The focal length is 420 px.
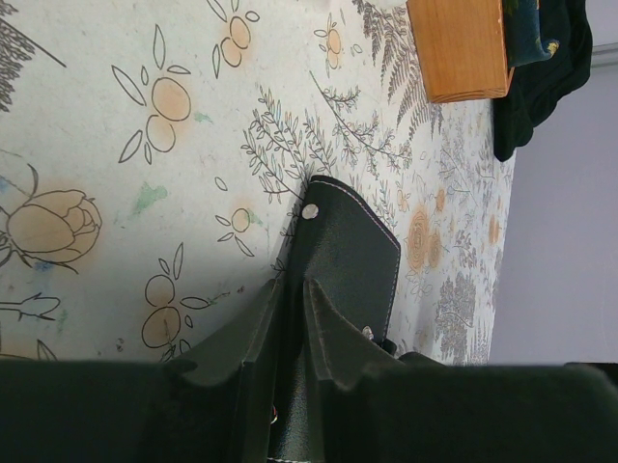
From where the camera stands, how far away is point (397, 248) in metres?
0.214

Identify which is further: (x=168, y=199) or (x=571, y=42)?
(x=571, y=42)

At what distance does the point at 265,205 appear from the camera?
0.472ft

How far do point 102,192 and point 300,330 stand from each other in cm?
8.0

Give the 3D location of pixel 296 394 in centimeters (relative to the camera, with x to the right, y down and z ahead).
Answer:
(-0.4, 5.5, 13.8)

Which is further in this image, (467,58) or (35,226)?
(467,58)

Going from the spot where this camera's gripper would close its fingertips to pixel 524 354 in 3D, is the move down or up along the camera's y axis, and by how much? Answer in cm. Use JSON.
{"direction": "down", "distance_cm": 15.4}

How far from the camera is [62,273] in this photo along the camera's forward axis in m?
0.087

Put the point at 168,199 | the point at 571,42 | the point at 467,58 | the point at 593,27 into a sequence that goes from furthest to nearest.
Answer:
1. the point at 593,27
2. the point at 571,42
3. the point at 467,58
4. the point at 168,199

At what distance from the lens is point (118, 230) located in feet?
0.320

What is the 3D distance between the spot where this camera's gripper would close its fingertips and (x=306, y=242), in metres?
0.019

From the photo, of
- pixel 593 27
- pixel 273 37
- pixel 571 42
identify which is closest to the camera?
pixel 273 37

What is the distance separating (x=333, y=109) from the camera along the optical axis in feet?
0.586

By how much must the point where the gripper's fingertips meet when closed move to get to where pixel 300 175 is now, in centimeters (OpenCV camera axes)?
(0.4, -4.2, 1.2)

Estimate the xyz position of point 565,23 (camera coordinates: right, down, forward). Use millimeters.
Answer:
(288, -234, 474)

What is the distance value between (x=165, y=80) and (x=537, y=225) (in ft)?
2.175

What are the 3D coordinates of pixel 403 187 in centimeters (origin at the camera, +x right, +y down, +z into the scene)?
(5.7, -2.7, 25.4)

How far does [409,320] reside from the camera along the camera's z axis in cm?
28.2

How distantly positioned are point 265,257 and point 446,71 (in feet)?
0.614

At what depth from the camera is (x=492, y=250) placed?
0.534 meters

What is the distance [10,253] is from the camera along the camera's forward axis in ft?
0.257

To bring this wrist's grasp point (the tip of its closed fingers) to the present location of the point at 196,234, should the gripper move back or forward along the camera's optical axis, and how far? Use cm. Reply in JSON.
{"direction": "back", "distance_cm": 3.0}

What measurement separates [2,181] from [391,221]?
19.6 centimetres

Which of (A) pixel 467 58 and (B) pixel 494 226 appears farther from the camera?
(B) pixel 494 226

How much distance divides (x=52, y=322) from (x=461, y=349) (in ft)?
1.319

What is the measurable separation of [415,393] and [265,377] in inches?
3.42

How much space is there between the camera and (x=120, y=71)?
0.095m
